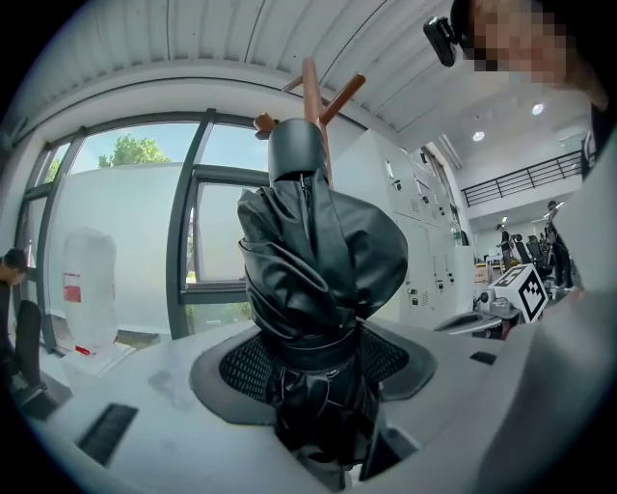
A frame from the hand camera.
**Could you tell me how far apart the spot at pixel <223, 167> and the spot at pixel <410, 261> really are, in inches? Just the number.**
50.0

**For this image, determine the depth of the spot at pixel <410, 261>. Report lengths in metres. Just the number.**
0.516

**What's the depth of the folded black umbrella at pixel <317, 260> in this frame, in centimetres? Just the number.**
8.4

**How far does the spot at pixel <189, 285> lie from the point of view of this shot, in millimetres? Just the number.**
719

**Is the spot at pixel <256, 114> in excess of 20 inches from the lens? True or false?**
True.

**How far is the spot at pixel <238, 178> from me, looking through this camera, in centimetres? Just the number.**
94.5

